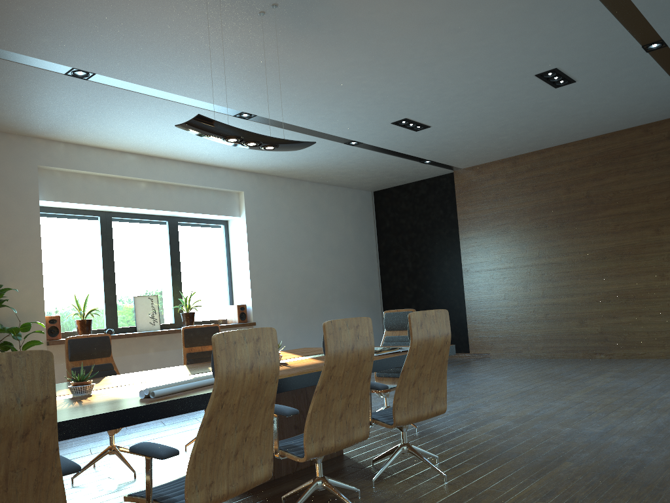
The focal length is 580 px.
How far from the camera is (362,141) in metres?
8.92

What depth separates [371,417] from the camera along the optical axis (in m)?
3.83

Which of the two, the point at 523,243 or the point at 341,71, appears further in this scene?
the point at 523,243

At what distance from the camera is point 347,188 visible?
12321 mm

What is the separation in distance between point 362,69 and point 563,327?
20.3 ft

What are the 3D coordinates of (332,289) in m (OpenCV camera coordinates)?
(-0.05, 0.23, 11.68)

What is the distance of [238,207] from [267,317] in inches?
79.7

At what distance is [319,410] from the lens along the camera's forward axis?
122 inches

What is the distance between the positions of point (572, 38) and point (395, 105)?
228cm

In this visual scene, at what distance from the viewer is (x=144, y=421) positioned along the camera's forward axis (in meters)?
2.73

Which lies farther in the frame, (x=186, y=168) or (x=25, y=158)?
(x=186, y=168)

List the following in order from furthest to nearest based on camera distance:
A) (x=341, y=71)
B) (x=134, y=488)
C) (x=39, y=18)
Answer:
1. (x=341, y=71)
2. (x=39, y=18)
3. (x=134, y=488)

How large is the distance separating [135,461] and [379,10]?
4430 millimetres

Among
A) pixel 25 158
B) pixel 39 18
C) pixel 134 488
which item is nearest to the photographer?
pixel 134 488

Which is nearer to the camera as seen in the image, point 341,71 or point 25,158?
point 341,71

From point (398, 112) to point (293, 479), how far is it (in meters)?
5.24

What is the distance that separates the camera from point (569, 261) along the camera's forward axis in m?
10.0

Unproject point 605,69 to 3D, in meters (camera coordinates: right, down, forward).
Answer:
(3.16, -2.44, 6.76)

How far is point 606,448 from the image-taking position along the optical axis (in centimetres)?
428

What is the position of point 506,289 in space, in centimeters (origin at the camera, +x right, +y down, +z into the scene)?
(320, 21, 1078)

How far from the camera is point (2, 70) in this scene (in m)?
5.58

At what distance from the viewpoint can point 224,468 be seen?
8.21 feet

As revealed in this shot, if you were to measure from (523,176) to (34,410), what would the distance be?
9.94m
